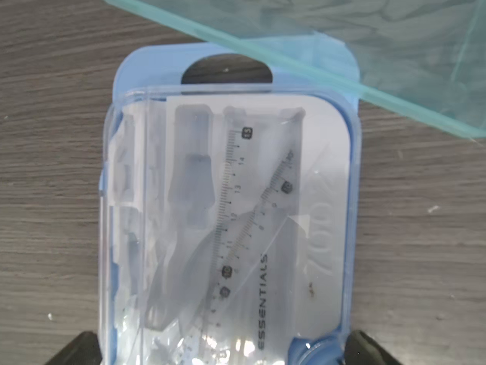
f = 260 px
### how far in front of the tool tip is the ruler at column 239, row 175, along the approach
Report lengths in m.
0.023

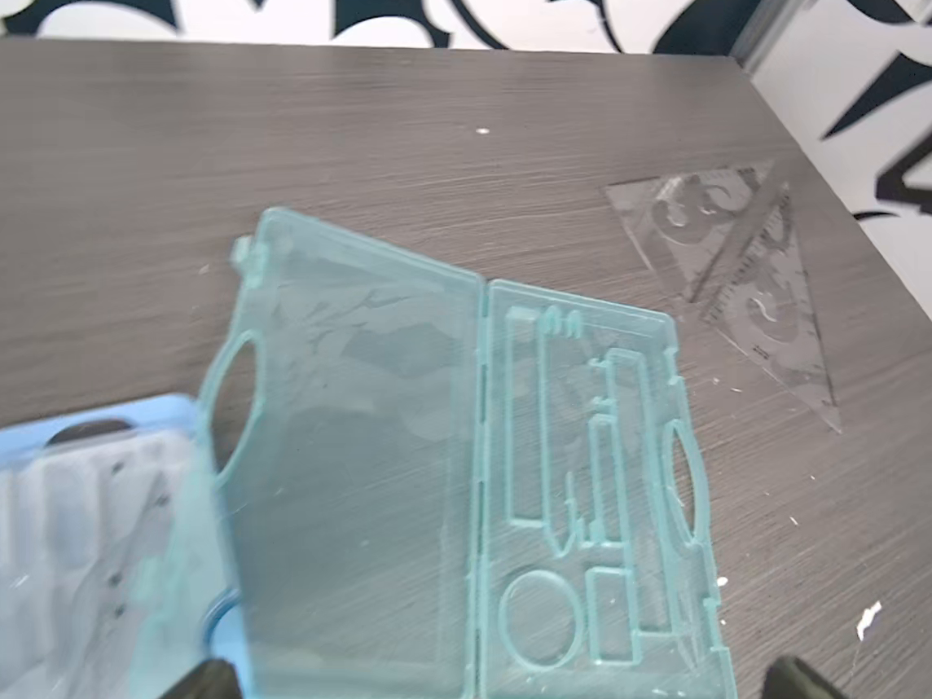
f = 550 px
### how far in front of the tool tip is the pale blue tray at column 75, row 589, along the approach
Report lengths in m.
0.110

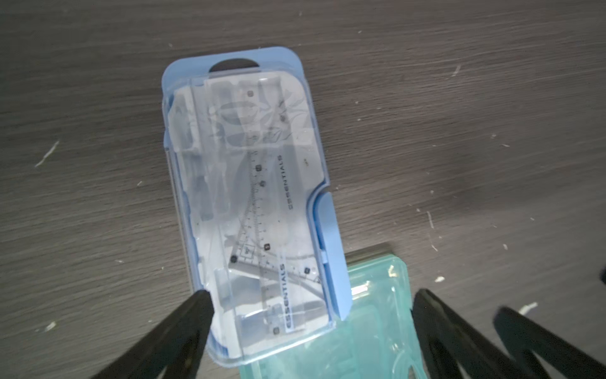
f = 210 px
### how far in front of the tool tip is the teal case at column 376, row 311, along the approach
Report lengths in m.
0.062

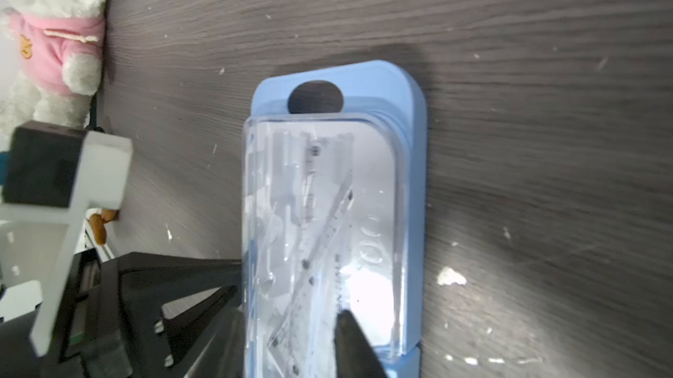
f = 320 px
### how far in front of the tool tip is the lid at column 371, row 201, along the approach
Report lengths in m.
0.040

